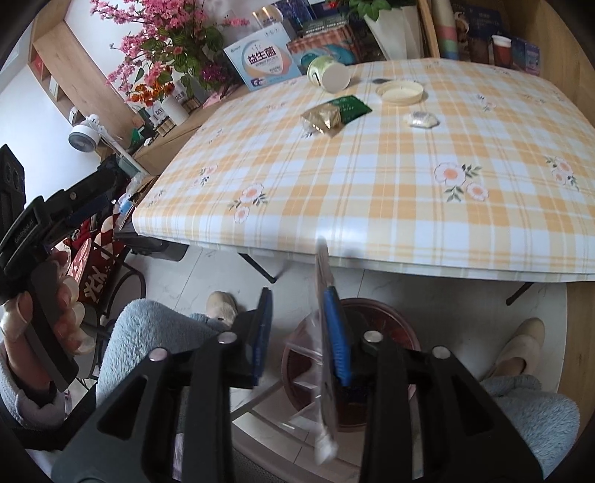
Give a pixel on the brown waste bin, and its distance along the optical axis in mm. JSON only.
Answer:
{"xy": [391, 316], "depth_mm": 373}

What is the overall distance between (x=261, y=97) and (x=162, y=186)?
1.275ft

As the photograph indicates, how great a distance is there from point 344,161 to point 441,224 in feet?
0.500

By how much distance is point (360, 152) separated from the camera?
0.934 feet

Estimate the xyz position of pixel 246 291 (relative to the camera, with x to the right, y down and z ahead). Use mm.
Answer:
(-199, 206, 855)

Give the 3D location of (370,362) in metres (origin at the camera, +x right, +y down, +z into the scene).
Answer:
(0.025, 0.042, 0.067)

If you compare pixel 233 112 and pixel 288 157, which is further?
pixel 233 112

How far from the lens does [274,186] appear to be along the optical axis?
0.315 m

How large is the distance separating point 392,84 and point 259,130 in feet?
0.968

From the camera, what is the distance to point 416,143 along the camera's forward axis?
254mm

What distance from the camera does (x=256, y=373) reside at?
0.065m

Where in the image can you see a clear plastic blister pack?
(324, 357)

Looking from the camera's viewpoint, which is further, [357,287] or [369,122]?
[357,287]

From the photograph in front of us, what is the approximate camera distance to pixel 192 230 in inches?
14.39

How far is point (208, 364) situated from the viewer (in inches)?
2.39

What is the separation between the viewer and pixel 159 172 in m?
1.449

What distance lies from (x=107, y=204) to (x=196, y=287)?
1182 millimetres

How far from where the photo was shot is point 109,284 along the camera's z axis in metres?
1.354

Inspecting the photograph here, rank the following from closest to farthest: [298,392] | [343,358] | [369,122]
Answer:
[343,358] → [369,122] → [298,392]
